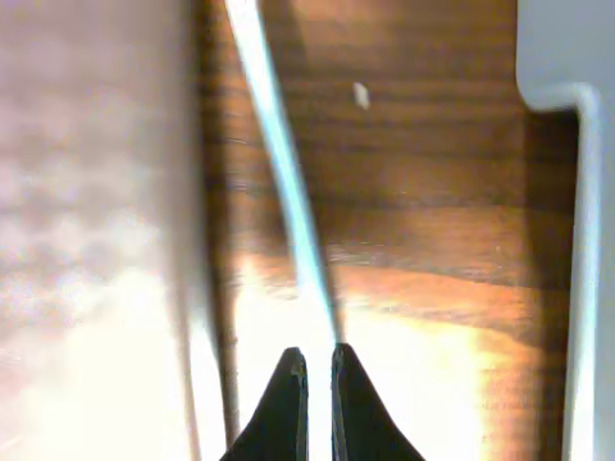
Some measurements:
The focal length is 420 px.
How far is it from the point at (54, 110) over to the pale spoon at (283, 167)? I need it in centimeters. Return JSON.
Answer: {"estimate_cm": 7.0}
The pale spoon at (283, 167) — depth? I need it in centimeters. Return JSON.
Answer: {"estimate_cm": 12.7}
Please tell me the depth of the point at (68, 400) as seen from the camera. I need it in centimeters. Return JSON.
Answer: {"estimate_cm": 13.6}
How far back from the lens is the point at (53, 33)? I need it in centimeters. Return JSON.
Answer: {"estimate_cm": 12.3}
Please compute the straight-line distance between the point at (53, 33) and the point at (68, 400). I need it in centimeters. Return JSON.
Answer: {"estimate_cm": 11.3}
